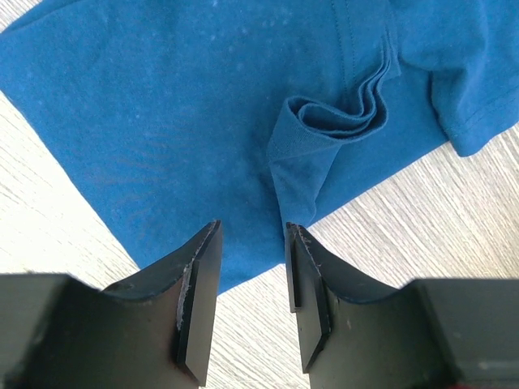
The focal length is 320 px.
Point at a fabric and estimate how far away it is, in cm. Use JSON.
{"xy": [253, 113], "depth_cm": 17.2}
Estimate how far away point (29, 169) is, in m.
0.187
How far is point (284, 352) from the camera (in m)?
0.253
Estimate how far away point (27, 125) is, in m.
0.181
